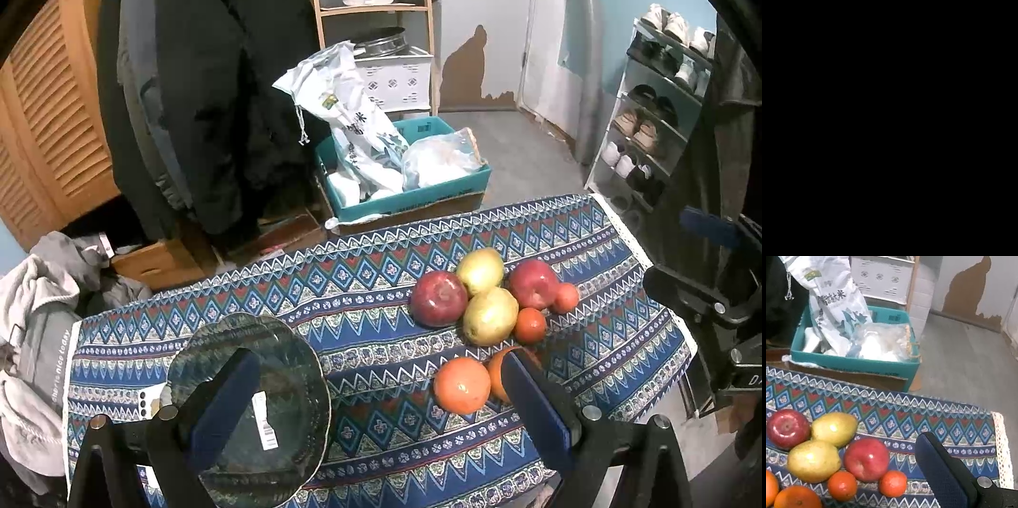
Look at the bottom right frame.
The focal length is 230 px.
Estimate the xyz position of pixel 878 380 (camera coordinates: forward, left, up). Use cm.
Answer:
(61.5, 3.6, 0.5)

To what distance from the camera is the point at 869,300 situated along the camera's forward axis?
2.540 feet

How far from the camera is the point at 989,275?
4.732 ft

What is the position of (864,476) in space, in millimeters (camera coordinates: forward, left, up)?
(320, 35, -143)

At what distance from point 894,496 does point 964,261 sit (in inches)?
61.43

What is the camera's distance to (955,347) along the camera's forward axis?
1.429 meters

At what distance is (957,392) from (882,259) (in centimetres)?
74.1

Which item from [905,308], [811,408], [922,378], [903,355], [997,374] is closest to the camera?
[811,408]

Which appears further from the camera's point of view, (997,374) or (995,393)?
(997,374)

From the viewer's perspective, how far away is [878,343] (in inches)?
24.22

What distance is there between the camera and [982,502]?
0.229ft

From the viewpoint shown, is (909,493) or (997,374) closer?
(909,493)

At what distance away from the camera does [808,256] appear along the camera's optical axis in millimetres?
492

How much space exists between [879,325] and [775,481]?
1.481ft

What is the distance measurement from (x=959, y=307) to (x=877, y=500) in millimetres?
1601

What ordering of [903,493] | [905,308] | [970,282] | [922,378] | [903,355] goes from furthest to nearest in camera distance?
[970,282] → [922,378] → [905,308] → [903,355] → [903,493]

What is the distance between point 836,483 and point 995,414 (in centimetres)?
38.0

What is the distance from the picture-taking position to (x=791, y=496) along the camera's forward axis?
0.819 feet

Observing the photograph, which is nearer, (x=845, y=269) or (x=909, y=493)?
(x=909, y=493)

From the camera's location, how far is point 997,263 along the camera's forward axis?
137.0 cm

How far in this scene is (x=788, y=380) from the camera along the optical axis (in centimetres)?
42.2

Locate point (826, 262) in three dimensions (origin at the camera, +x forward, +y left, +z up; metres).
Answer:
(0.558, 0.168, 0.340)

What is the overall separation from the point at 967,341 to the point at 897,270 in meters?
0.972
